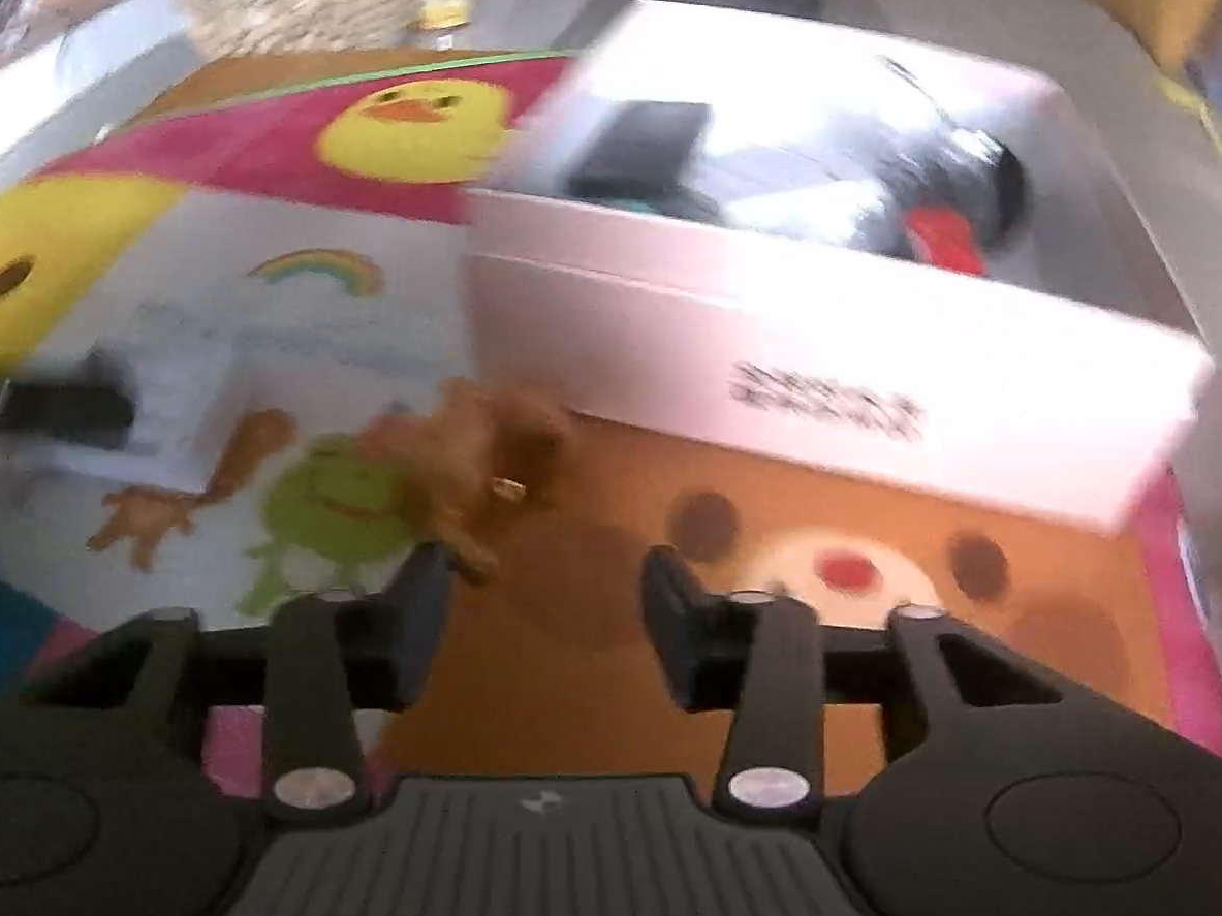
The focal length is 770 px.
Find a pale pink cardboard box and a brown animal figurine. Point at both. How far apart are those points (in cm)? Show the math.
Pale pink cardboard box: at (1004, 393), depth ≈ 16.9 cm
Brown animal figurine: at (493, 449), depth ≈ 18.9 cm
Offset in the image plane ≈ 12.9 cm
Depth offset = 18.9 − 16.9 = 2.0 cm
Total distance = √(offset in the image plane² + depth offset²) = √(12.9² + 2.0²) = 13.1 cm
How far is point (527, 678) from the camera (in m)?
0.166
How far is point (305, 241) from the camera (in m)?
0.299
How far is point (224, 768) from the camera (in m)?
0.145
